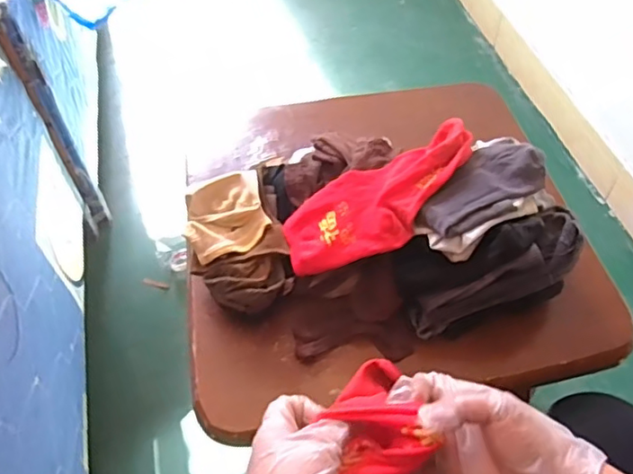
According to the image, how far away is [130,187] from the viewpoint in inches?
50.05

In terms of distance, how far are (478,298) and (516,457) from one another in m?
0.20

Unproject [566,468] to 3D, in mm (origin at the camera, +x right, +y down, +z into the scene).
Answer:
(169, 156, 383)

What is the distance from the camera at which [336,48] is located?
5.422 ft

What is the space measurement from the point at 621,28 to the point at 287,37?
915 mm

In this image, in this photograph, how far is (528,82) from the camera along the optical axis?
1.43 m

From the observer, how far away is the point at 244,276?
1.959 feet

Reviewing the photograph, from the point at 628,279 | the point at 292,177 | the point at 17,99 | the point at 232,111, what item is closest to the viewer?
the point at 292,177

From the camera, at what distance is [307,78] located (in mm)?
1550

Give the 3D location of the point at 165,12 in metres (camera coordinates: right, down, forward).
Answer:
(-0.413, -0.631, 1.629)

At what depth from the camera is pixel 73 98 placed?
112.5 centimetres

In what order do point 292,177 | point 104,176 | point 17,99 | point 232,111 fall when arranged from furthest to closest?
point 232,111 > point 104,176 > point 17,99 > point 292,177

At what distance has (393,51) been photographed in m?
1.62

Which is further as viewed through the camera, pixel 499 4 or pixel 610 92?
pixel 499 4

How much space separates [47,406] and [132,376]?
1.053ft

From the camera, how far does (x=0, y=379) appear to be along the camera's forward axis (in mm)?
645

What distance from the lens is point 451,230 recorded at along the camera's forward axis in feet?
1.79

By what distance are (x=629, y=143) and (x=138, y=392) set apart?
1047mm

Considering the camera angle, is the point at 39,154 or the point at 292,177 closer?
the point at 292,177

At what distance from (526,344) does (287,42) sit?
1.27 meters

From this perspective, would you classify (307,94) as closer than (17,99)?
No

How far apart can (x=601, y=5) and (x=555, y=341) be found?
2.907ft

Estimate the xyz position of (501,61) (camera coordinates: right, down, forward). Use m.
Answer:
(0.511, -0.485, 1.517)
